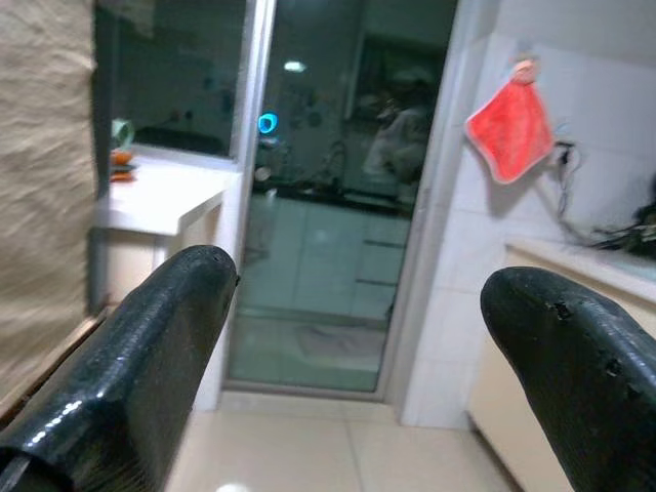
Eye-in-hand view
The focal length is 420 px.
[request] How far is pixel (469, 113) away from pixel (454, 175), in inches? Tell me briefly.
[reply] Between pixel (469, 113) and pixel (454, 175), the distance is 7.2 inches.
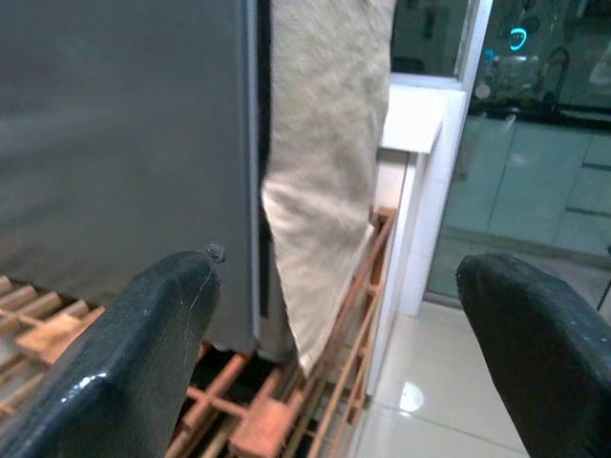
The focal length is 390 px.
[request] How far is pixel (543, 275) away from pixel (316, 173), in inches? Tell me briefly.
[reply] Between pixel (543, 275) and pixel (316, 173), the distance is 8.9 inches.
